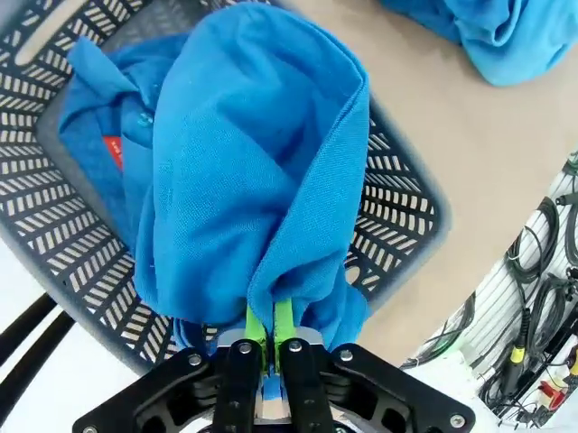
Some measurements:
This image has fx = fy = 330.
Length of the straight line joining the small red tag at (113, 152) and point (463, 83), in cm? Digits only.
36.0
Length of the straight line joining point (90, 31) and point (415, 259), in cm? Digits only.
30.5
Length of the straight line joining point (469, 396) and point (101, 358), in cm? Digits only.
77.6
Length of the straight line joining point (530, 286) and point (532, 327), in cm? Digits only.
9.6
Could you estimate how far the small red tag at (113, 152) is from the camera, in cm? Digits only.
24.6
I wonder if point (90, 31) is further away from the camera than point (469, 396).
No.
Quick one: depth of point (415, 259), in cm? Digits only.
19.5
